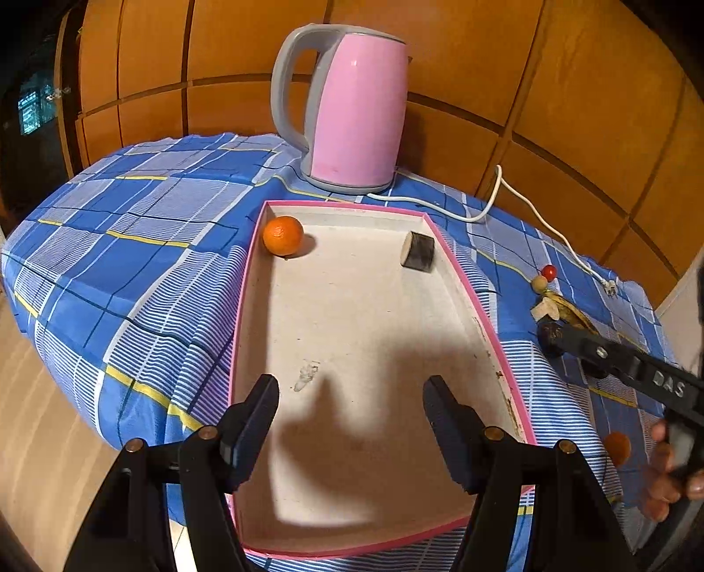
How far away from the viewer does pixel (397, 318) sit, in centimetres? about 22.5 centimetres
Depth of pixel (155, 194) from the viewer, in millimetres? about 315 millimetres
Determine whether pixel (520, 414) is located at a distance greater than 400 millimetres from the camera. no
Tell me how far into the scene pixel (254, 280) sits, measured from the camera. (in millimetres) about 211 millimetres
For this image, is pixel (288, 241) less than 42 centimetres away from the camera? yes
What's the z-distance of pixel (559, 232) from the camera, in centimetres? about 46.1 centimetres
